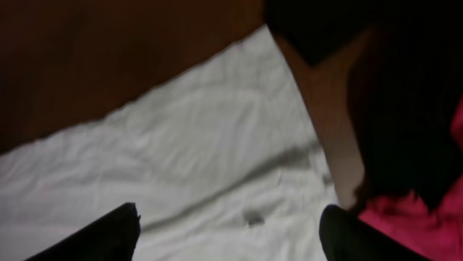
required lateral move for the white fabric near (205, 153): left
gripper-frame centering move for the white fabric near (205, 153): 1.1 inches left and 2.3 inches down
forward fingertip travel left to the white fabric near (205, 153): 5.9 inches
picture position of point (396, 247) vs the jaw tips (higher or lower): lower
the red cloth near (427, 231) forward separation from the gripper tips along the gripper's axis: 3.0 inches
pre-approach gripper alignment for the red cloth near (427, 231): 6.8 inches right and 3.7 inches down
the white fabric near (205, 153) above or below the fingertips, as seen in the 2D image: above
